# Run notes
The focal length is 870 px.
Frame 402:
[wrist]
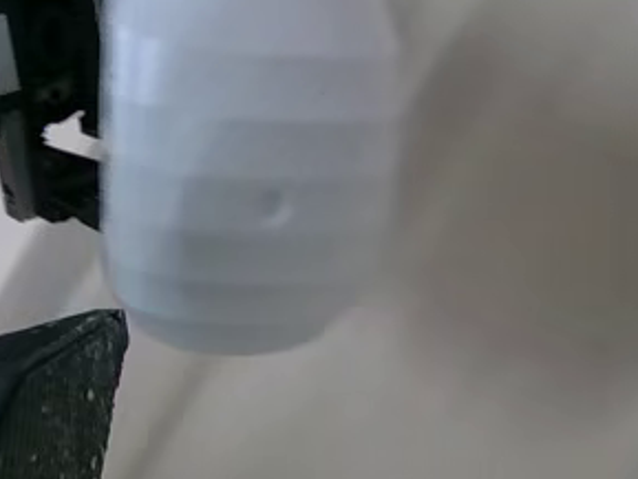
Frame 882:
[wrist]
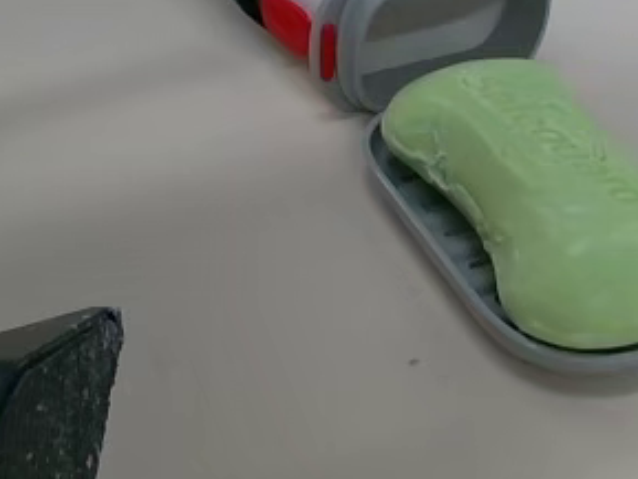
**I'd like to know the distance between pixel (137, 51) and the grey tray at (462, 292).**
13.6 cm

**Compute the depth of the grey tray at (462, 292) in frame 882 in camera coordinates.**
18.5 cm

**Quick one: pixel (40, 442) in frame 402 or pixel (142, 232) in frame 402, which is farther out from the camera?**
Pixel (142, 232) in frame 402

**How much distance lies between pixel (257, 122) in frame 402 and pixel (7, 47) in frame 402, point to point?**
10.7 cm

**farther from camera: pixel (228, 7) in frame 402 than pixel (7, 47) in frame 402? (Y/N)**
N

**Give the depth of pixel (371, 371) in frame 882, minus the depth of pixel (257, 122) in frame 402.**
4.8 cm

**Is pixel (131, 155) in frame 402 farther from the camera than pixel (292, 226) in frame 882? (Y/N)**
N

